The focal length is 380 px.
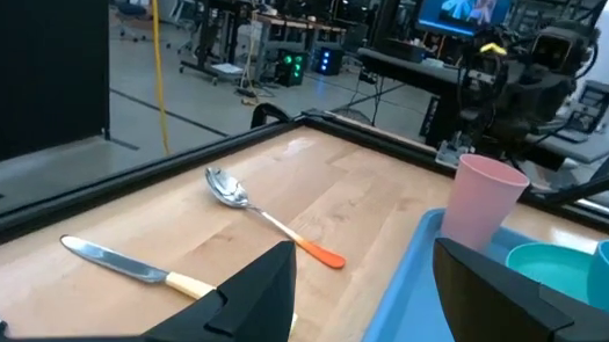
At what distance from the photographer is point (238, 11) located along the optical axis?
3678 millimetres

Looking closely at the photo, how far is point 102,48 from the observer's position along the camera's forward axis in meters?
2.07

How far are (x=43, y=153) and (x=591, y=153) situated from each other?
241.2 cm

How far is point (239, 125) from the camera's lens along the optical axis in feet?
10.11

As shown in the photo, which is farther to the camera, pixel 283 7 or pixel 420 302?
pixel 283 7

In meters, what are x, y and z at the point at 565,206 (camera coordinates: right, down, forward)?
(0.476, 0.065, 0.650)

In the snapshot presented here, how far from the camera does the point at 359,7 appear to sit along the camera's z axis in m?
4.28

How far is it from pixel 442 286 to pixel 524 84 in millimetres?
514

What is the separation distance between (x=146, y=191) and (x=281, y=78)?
12.958 ft

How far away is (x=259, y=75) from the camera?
3958mm

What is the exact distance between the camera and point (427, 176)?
0.71 m

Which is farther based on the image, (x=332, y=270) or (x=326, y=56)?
(x=326, y=56)

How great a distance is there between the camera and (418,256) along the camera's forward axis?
0.42m

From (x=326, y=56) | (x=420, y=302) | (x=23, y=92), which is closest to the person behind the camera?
(x=420, y=302)

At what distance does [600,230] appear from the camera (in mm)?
629

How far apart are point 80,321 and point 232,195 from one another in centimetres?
20.9

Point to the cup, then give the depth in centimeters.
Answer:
(485, 199), 41.1 centimeters

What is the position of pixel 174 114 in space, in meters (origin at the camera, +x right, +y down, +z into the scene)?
(-0.978, -0.427, 2.915)
